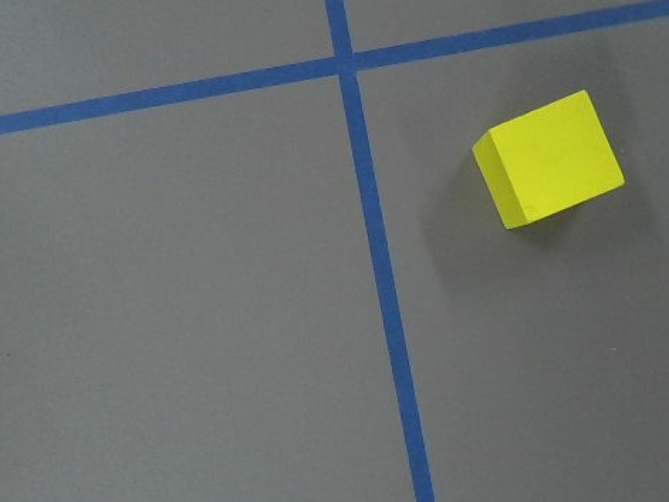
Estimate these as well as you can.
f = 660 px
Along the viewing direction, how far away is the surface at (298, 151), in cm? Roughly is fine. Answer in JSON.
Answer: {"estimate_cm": 36}
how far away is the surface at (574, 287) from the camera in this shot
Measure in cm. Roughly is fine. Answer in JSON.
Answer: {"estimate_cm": 35}
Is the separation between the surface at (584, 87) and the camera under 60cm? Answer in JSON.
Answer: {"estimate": true}
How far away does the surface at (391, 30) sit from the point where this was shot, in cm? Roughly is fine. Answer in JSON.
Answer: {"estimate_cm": 36}
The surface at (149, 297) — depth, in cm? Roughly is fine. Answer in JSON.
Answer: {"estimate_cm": 36}
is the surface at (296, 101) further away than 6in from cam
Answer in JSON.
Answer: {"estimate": true}
